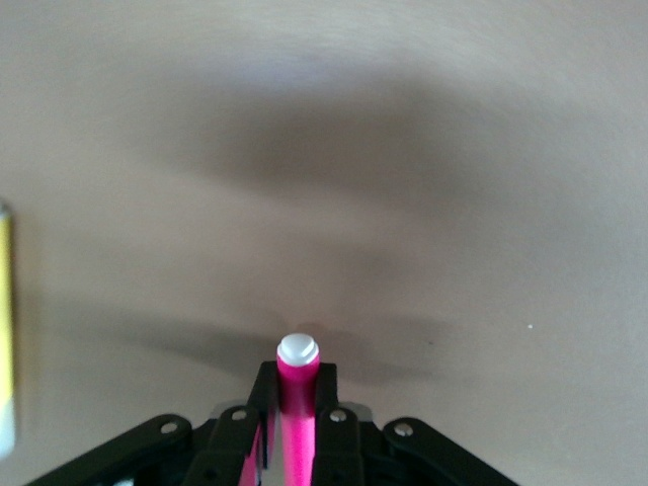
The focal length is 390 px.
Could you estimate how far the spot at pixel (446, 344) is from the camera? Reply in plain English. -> The spot at pixel (446, 344) has a depth from the camera of 158 millimetres.
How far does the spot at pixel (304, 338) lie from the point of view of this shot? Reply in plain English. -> The z-distance from the camera to the spot at pixel (304, 338) is 147 millimetres.
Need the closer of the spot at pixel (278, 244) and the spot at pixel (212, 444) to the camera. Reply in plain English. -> Measured from the camera, the closer of the spot at pixel (278, 244) and the spot at pixel (212, 444) is the spot at pixel (212, 444).
